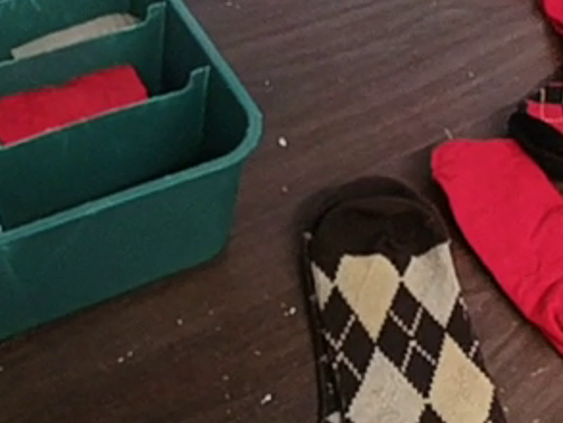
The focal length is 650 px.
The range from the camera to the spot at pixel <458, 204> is 35.0 centimeters.
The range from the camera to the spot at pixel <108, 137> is 29.7 centimeters.
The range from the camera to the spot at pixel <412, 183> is 37.5 centimeters.
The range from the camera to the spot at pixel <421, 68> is 44.5 centimeters.
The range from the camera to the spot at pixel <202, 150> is 33.2 centimeters.
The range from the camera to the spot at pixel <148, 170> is 32.7 centimeters.
